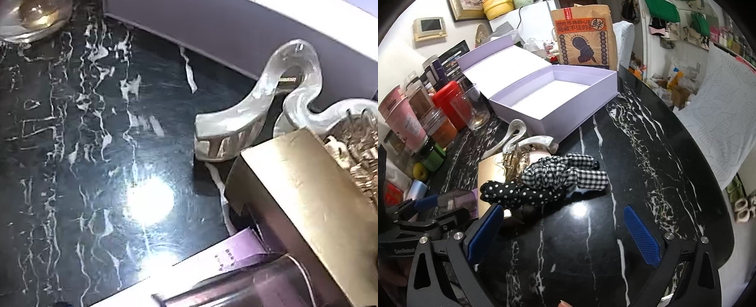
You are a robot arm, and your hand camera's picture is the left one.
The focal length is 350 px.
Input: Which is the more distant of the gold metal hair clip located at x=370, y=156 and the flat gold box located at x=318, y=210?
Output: The gold metal hair clip
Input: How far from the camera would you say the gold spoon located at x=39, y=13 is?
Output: 23.8 cm
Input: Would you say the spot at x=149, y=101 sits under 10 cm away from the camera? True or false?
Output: False
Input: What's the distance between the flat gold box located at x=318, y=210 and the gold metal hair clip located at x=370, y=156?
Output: 4.7 cm
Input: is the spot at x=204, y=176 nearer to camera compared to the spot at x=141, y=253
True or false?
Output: False
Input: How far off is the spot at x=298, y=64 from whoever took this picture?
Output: 19.8 cm
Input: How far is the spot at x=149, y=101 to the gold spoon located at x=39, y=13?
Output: 11.9 cm
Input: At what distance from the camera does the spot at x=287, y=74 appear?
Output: 20.2 cm
